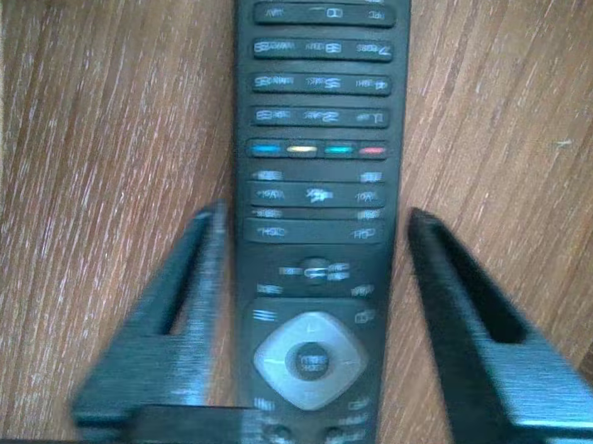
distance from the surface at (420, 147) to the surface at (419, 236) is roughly 2 inches
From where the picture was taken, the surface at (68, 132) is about 5 inches away.
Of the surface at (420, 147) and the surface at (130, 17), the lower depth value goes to the surface at (130, 17).
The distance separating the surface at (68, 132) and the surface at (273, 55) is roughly 3 inches.
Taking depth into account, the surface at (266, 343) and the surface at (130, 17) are 4 inches apart.
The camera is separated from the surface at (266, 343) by 4 inches.
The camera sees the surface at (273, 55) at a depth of 4 inches.
